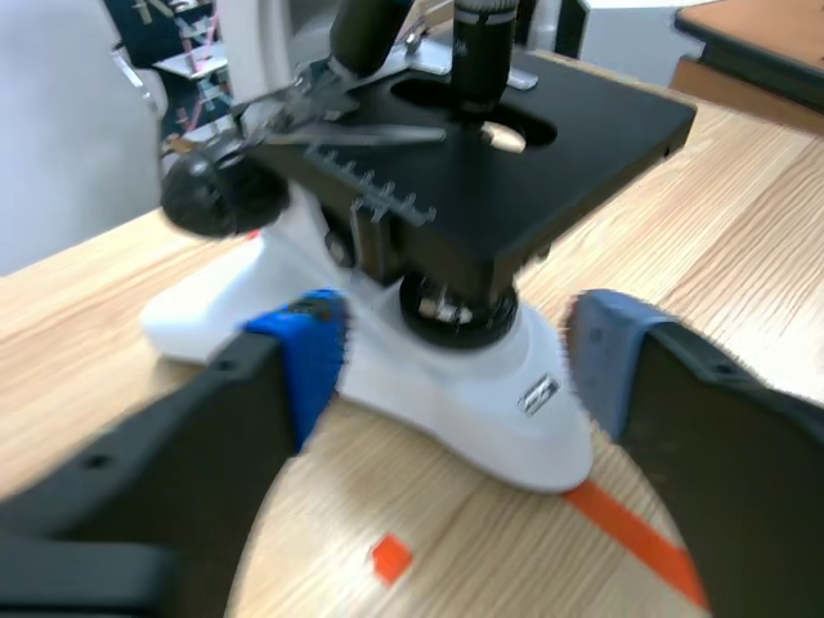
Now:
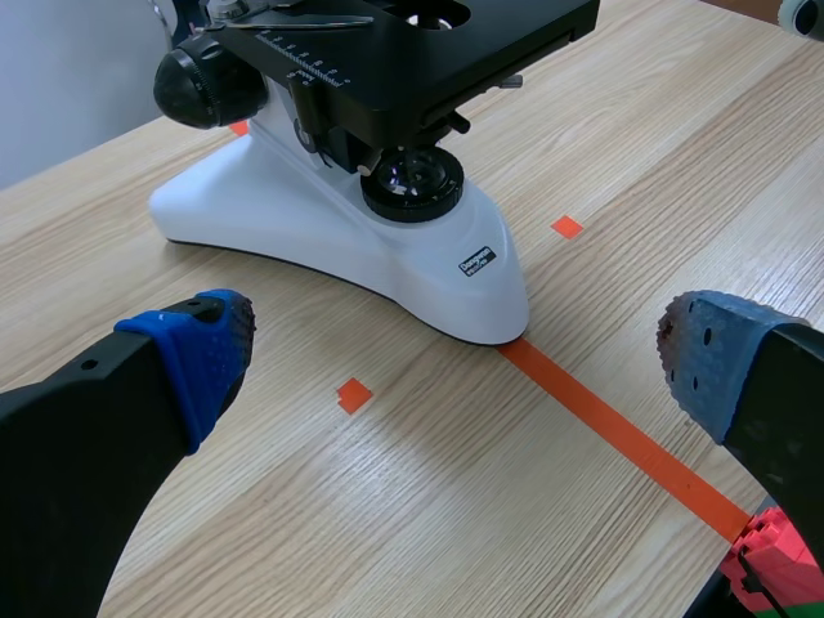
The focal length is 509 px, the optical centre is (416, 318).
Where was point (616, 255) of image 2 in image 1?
hidden
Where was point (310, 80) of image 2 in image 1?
[383, 212]
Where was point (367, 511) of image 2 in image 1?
out of view
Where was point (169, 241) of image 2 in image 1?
[161, 359]
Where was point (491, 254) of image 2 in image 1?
[552, 386]
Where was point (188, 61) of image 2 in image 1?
[203, 167]
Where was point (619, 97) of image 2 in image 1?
[640, 194]
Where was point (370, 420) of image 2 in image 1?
[414, 594]
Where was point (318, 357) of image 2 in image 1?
[344, 506]
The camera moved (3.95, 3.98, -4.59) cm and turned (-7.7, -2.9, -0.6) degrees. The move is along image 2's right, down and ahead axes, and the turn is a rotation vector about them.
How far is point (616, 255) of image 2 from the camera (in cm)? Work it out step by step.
In image 1: hidden, so can't triangulate
Depth: about 38.0 cm
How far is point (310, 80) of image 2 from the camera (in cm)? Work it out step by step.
In image 1: (383, 212)
Lens distortion: small
Without the rotation = (383, 212) rotated by (7.7, 2.9, 0.6) degrees = (410, 138)
Parallax in x = 410 - 310 = 100 px
Pixels from centre = 410 - 416 = -6 px
Depth = (focal length * move right - pixels from centre * move ahead) / parallax = (509 * 3.95 - (-6) * (-4.59)) / 100 = (2010.55 - 27.54) / 100 = 1983.01 / 100 = 19.8 cm
